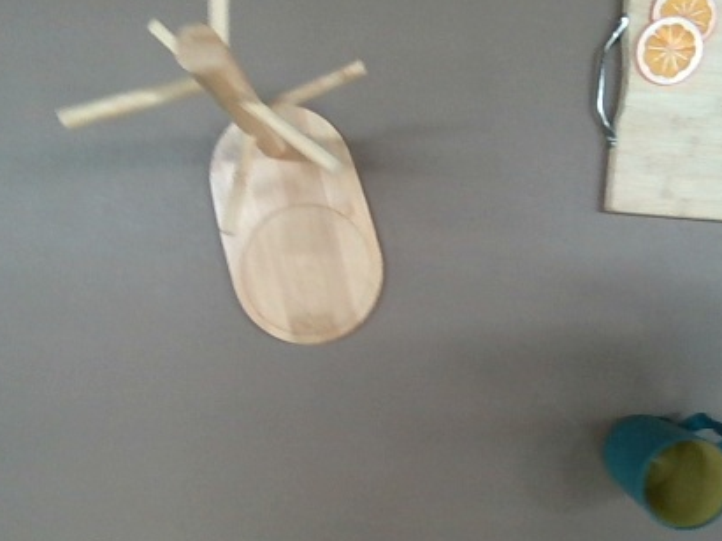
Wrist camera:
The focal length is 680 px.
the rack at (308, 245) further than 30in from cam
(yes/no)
no
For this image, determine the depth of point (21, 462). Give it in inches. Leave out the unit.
25.2
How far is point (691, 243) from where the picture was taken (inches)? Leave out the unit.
25.2
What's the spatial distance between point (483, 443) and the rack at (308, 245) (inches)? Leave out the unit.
9.9
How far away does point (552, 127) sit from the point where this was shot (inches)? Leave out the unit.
25.2
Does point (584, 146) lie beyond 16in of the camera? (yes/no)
yes
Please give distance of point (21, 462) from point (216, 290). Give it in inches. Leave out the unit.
9.9
